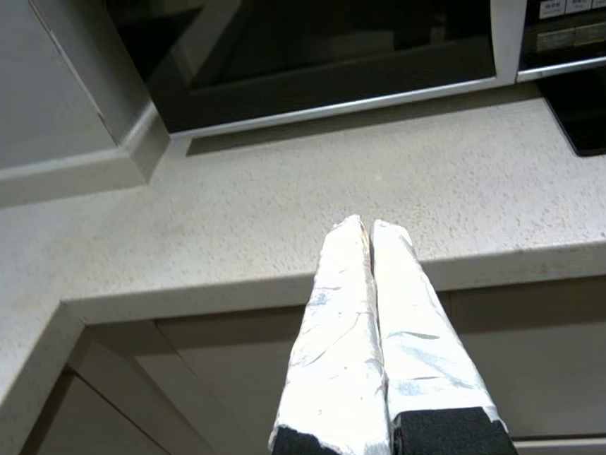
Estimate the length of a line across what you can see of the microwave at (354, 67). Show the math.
Physical size ≈ 46.2 cm
Edges: (137, 67), (587, 67)
Size in pixels = 587 - 137 = 450 px
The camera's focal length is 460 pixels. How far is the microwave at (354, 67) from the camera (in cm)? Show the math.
Depth = focal length * physical size / size in pixels = 460 * 46.2 / 450 = 47.2 cm
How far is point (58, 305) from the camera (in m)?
0.439
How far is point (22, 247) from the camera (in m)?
0.524
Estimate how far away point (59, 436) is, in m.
0.431
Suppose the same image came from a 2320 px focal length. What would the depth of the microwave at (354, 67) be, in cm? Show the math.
Depth = focal length * physical size / size in pixels = 2320 * 46.2 / 450 = 238.2 cm
